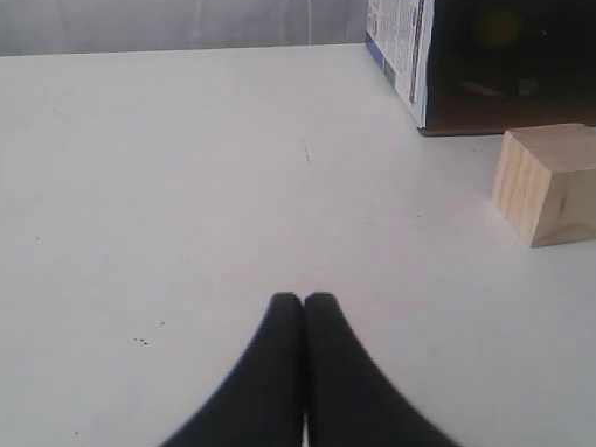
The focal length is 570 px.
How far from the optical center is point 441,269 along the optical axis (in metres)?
0.37

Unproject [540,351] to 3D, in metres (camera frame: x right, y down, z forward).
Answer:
(0.129, 0.068, 0.315)

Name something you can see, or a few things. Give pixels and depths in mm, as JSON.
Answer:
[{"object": "box", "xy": [529, 114], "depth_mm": 518}, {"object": "yellow tennis ball", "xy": [499, 28], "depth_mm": 446}, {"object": "cube", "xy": [561, 181], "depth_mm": 357}]

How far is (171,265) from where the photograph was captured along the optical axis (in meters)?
0.36

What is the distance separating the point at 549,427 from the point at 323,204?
202 millimetres

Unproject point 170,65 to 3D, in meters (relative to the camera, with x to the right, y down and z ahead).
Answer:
(-0.141, -0.173, 0.622)

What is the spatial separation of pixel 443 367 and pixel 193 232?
0.18 metres

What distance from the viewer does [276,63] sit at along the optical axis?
628 millimetres

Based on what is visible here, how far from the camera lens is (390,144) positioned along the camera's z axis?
19.32 inches

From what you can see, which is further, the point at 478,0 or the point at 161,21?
the point at 161,21

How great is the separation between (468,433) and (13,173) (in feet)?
1.21

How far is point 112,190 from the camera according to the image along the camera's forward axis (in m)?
0.43

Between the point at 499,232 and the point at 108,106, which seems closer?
the point at 499,232

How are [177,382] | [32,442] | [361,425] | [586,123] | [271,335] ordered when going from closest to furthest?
[361,425] < [271,335] < [32,442] < [177,382] < [586,123]

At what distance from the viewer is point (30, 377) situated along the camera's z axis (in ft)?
0.96

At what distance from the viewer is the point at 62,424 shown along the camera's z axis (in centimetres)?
27.3

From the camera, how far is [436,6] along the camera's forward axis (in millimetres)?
426

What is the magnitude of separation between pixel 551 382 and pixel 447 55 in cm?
26.0
